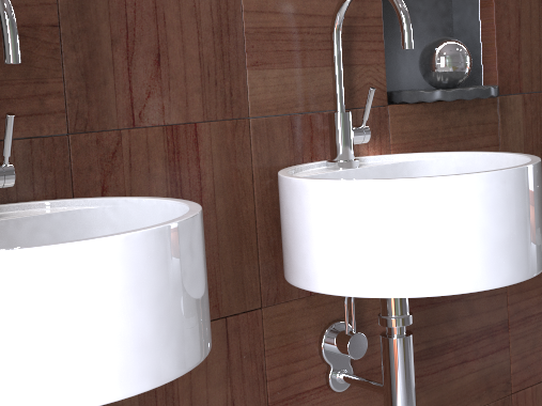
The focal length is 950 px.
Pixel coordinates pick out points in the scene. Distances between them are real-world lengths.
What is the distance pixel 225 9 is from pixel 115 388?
2.42ft

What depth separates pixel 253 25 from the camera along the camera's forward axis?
5.09 feet

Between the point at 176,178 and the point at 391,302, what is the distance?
0.40m

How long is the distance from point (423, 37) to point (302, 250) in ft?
2.42

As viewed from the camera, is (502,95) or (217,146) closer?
(217,146)

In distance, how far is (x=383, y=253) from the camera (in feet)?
4.31

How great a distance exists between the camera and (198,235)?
3.57 feet

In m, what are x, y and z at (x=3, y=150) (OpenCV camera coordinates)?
(-0.34, -0.07, 1.25)

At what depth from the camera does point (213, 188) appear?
1.53 meters

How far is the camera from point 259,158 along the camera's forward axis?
1574 mm

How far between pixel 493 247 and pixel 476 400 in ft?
2.35

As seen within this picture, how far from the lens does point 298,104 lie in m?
1.62

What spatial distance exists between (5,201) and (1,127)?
0.10 metres

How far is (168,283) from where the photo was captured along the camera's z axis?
102cm

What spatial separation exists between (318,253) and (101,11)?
47cm

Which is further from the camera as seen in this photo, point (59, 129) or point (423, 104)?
point (423, 104)

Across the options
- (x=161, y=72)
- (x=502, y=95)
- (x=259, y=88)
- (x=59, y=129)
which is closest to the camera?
(x=59, y=129)

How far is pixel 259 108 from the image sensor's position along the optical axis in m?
1.57

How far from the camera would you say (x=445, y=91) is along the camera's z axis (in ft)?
5.66

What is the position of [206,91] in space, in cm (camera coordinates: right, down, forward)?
(-10, -18, 151)

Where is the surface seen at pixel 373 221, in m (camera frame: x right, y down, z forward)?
(0.14, 0.03, 1.31)

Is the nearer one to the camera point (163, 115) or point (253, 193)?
point (163, 115)

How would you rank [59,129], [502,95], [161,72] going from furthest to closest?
[502,95], [161,72], [59,129]
